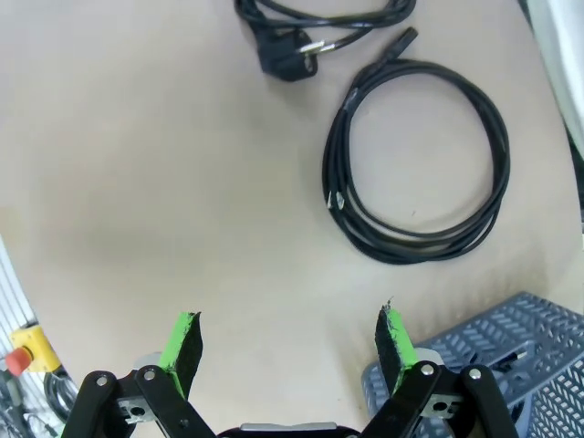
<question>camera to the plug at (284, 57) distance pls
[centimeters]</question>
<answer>The plug at (284, 57) sits about 21.2 centimeters away.</answer>
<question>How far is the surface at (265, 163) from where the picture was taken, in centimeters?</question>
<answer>Looks like 25.3 centimeters.</answer>
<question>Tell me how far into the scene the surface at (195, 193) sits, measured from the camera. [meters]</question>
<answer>Depth: 0.256 meters.</answer>
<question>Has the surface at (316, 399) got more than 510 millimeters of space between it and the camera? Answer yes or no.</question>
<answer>No.</answer>
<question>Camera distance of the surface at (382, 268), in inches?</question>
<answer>Looks like 10.6 inches.</answer>
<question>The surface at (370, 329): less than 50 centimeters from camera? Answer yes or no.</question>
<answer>Yes.</answer>
